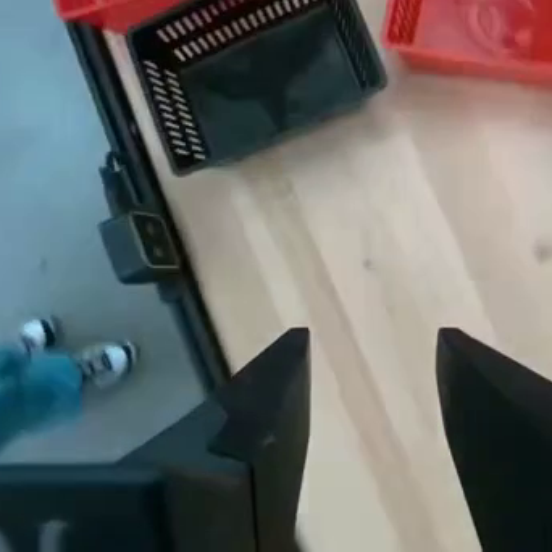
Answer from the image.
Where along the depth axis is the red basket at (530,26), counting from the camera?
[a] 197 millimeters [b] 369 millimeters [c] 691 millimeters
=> b
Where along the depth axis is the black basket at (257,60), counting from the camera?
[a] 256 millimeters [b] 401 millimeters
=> b
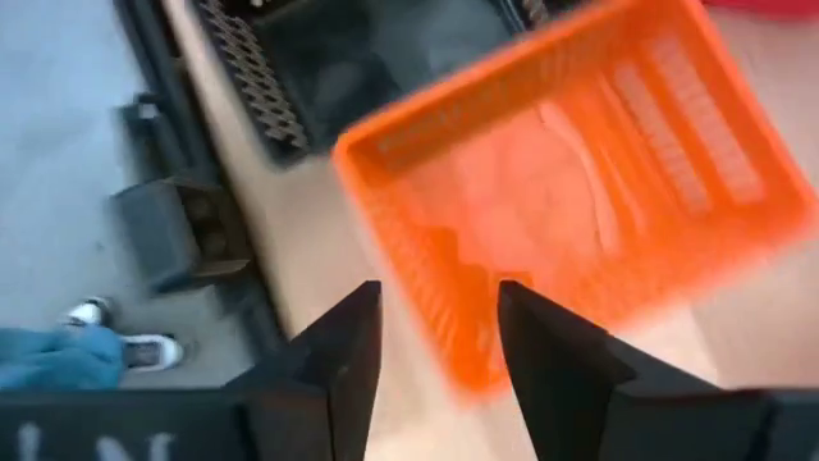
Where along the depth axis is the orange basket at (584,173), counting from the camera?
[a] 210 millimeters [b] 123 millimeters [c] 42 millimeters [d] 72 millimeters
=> a
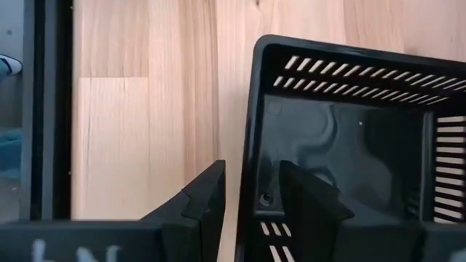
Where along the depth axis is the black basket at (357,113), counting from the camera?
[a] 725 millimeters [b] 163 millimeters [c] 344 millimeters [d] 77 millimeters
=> b
